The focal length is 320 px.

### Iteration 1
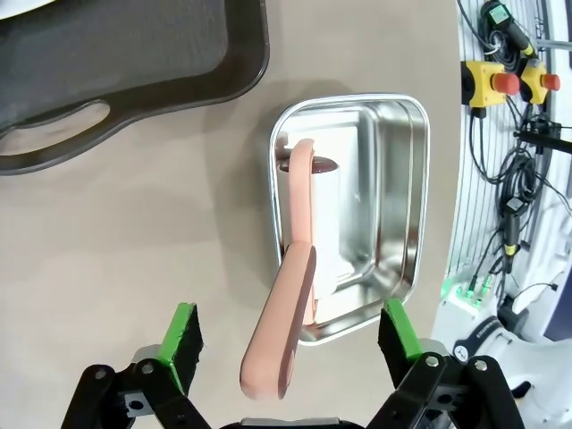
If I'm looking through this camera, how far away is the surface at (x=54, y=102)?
16.1 centimetres
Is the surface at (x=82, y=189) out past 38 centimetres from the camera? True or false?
False

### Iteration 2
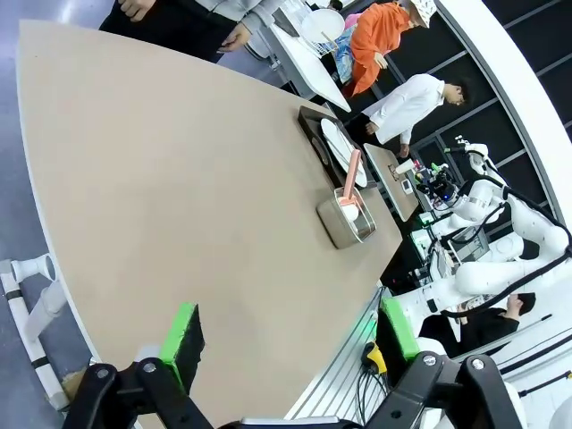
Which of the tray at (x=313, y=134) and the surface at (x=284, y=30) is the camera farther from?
The surface at (x=284, y=30)
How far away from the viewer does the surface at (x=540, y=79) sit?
306.0 centimetres
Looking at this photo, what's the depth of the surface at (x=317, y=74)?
152.8 centimetres
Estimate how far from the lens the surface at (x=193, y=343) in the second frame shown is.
12.8 centimetres

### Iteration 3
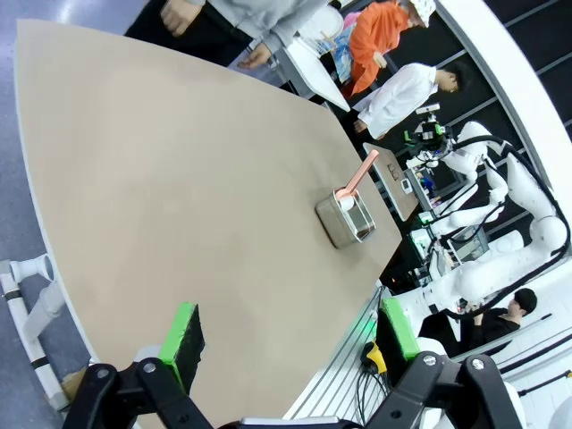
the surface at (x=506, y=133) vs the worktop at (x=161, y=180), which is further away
The surface at (x=506, y=133)
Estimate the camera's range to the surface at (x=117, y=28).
167.1 centimetres
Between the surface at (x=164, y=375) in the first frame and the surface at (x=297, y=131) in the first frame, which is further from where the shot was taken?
The surface at (x=297, y=131) in the first frame
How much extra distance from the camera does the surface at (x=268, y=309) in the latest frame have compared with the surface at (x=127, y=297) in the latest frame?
15.0 centimetres
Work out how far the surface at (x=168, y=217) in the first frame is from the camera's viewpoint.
22.4 centimetres
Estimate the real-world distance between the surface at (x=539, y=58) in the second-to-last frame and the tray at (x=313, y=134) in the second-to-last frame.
441.7 centimetres
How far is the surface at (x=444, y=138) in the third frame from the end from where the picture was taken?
30.5 centimetres
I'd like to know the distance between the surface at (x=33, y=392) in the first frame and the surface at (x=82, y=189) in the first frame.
22.2 centimetres
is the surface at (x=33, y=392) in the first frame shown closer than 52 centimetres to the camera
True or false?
True
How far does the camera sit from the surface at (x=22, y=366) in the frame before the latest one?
66.9 centimetres
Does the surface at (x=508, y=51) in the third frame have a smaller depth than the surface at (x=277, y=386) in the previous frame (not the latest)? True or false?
False
